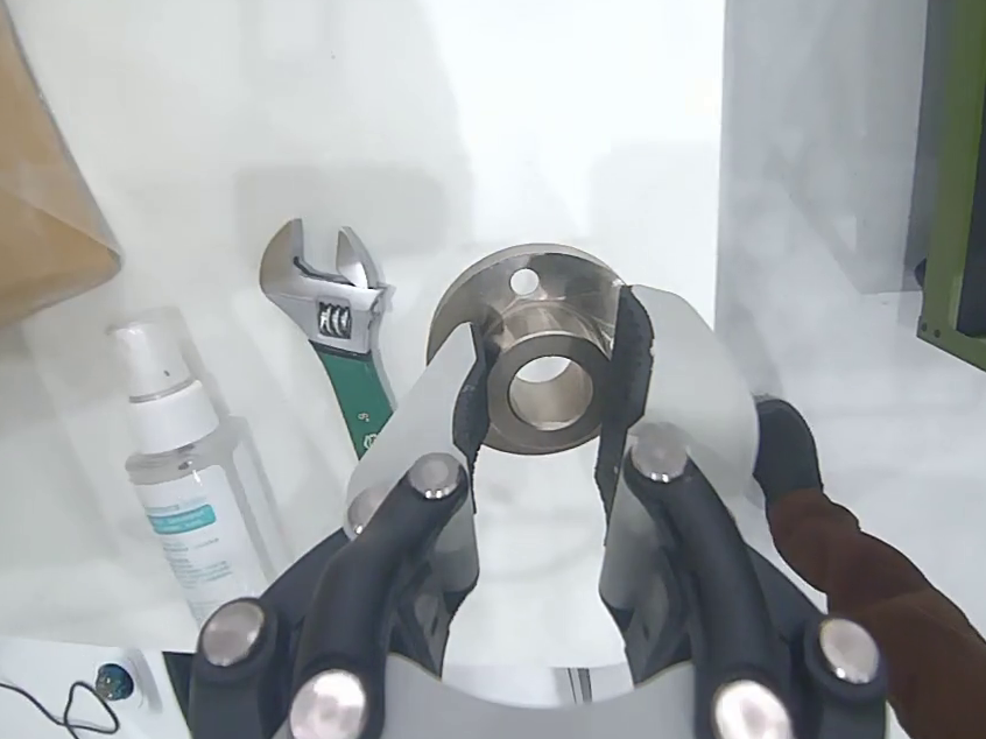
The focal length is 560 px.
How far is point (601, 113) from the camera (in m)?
0.176
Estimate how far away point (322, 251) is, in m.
0.197
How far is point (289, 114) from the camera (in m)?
0.183
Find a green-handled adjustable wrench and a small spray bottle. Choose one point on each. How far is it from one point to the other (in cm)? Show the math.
Green-handled adjustable wrench: pixel (340, 350), depth ≈ 20.1 cm
Small spray bottle: pixel (170, 463), depth ≈ 19.3 cm
Gap in the image plane ≈ 7.1 cm
Depth gap = 20.1 − 19.3 = 0.8 cm
Distance = √(gap in the image plane² + depth gap²) = √(7.1² + 0.8²) = 7.1 cm
